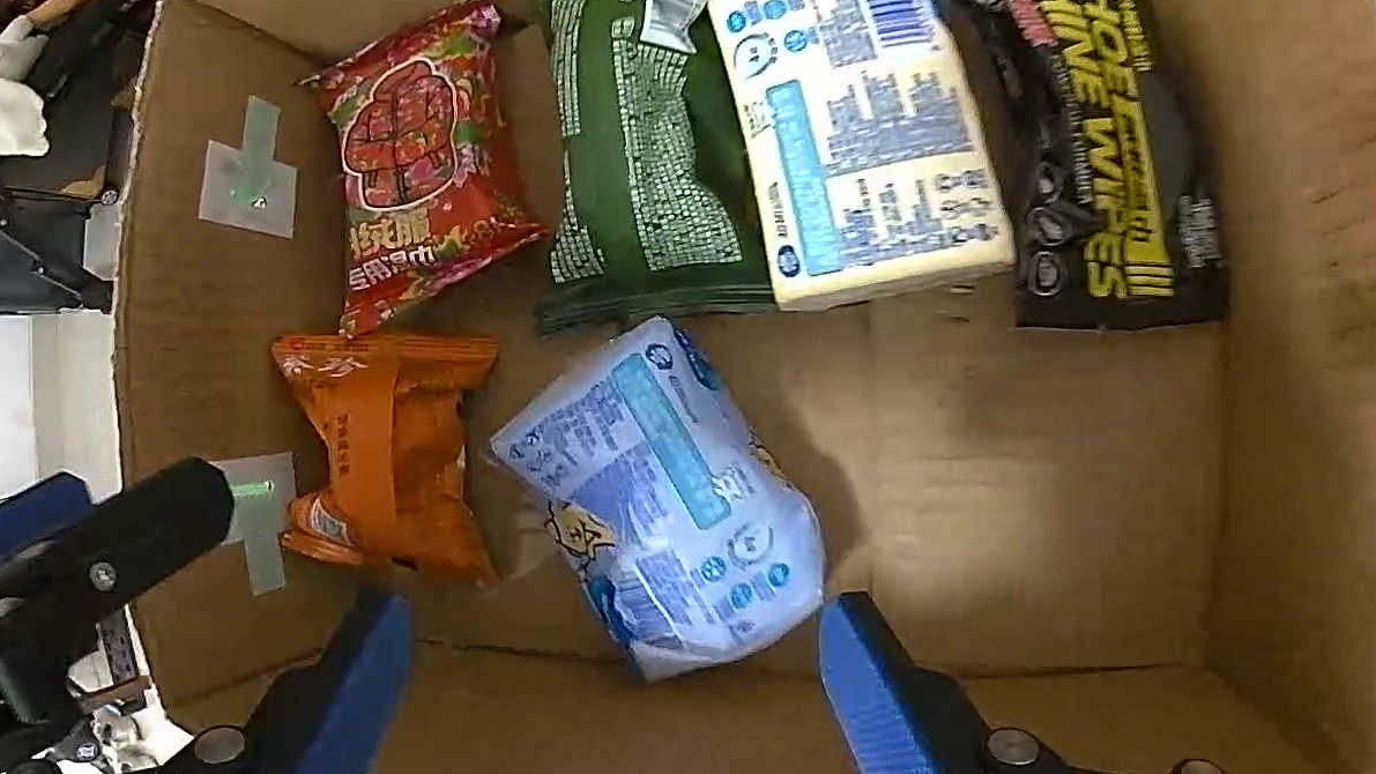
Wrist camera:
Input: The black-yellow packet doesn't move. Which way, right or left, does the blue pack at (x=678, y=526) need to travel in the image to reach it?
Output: right
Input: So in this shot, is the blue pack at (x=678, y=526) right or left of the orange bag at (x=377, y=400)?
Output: right
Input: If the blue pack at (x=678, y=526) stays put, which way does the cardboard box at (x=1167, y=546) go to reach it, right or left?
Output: left
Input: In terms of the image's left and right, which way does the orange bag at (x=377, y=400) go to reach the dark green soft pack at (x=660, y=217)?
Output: right
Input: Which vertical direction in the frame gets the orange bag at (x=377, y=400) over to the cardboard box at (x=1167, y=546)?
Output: down
